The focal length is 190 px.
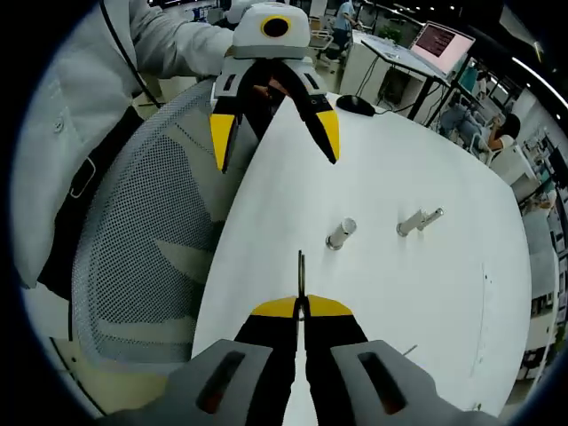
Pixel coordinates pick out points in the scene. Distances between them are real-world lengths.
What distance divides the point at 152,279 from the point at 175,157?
17.0 cm

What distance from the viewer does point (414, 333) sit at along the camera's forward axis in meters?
0.210

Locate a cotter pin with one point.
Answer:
(301,273)

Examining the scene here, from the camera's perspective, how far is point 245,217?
27.3 centimetres

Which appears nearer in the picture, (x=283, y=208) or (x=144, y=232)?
(x=144, y=232)

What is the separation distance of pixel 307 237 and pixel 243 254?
0.307 ft

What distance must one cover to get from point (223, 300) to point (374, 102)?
2.250 meters

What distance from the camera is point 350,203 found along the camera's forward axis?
0.988 ft

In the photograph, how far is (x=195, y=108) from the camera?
21.9cm

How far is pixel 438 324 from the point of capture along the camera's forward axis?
21.4cm

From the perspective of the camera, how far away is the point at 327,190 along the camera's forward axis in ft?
1.011

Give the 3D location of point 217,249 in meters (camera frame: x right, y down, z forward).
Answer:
(-0.109, 0.049, 0.248)

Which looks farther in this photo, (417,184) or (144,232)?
(417,184)

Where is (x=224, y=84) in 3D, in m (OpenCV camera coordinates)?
(-0.063, -0.116, 0.129)

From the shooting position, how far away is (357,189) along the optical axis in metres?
0.315

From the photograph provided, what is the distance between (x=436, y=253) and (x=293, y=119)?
0.409 m

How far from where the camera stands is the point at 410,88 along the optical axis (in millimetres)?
1444

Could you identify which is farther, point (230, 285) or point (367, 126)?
point (367, 126)
